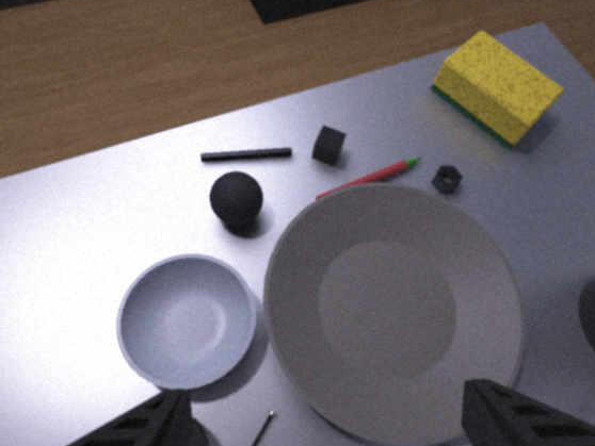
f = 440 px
I want to know how far the plate at (391, 311) is from the camera. Report lengths in centimeters. Its depth is about 29.0cm.
Of the bolt at (263, 427) and the block at (328, 145), which lies nearer to the camera? That's the bolt.
Is the ball at (236, 197) less than 12cm out from the lens? True or false? false
Distance of the pen at (379, 175) from the lens, in centimeters? Maybe 33.1cm.
Could you check which is nearer to the camera, point (53, 85) or the bowl at (185, 320)? The bowl at (185, 320) is closest.
